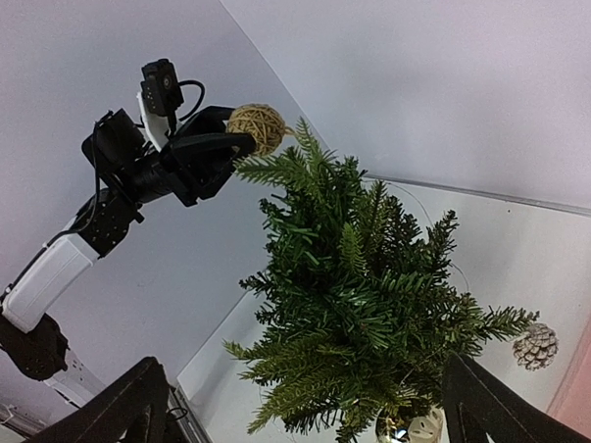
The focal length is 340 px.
If the image were mirrored left to right before planning, on which side, right or left, would the frosted pinecone appear? left
If the camera were pointing due north, would the brown twine ball be east or west of the frosted pinecone? west
Which is nearer to bumping into the bottom border of the picture: the frosted pinecone or the brown twine ball? the frosted pinecone
